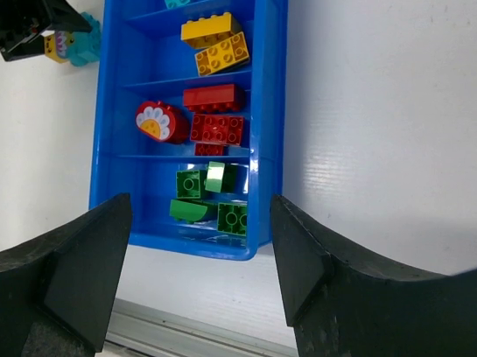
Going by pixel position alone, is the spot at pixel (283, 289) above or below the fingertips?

below

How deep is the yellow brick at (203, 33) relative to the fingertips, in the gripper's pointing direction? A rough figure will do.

27 cm

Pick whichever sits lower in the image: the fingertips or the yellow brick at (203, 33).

the fingertips

